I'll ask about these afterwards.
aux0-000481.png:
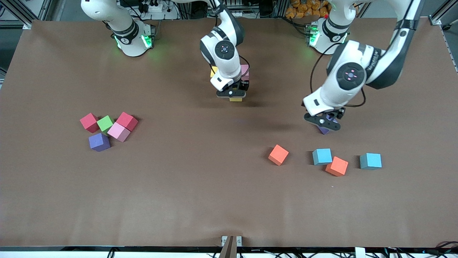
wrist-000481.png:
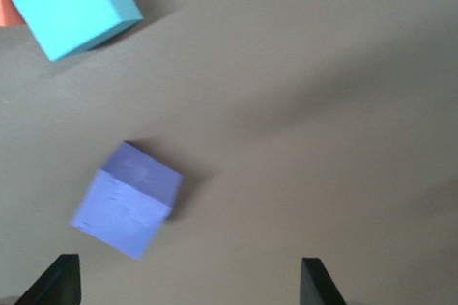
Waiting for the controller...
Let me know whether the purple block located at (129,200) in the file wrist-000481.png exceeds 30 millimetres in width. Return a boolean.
True
